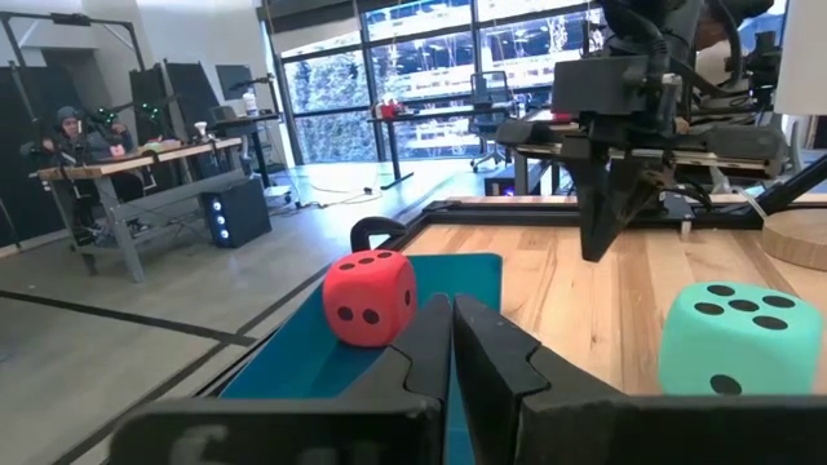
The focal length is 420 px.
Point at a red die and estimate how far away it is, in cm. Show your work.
Location: (371, 297)
Opposite edges: (369, 249), (369, 346)
Span in the image = 346 − 249 = 97 px
Actual span ≈ 10.1 cm
Distance from the camera = focal length × actual span / span in the image = 420 × 10.1 / 97 = 43.7 cm
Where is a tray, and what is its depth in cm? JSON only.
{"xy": [472, 274], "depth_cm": 46.1}
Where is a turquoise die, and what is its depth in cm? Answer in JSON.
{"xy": [741, 339], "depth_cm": 26.1}
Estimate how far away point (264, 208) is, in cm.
372.7
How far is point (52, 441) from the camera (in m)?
1.583
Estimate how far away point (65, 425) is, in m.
1.653
